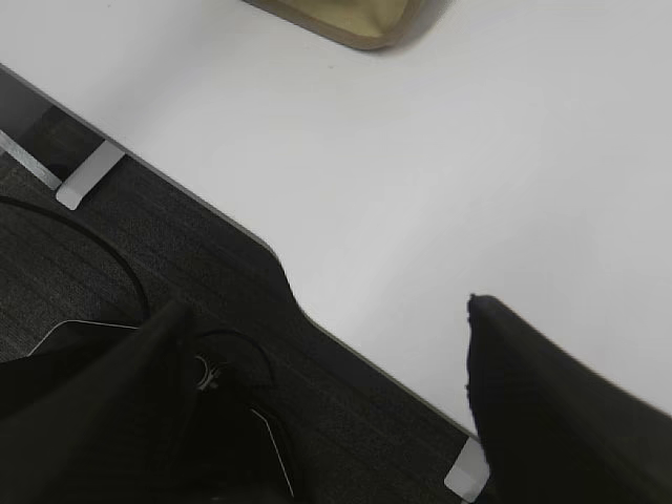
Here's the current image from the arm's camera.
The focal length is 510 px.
closest to lens, the bag at [352, 22] or the spot at pixel [2, 186]: the bag at [352, 22]
the spot at pixel [372, 98] distance from lens: 370mm
the spot at pixel [296, 240] observed depth: 331mm
measured depth of the spot at pixel [186, 132]: 364mm
lens-to-spot at pixel [453, 340] distance: 305mm
the spot at pixel [208, 280] z-depth: 1006mm
viewer distance to the spot at pixel [303, 447]: 905mm
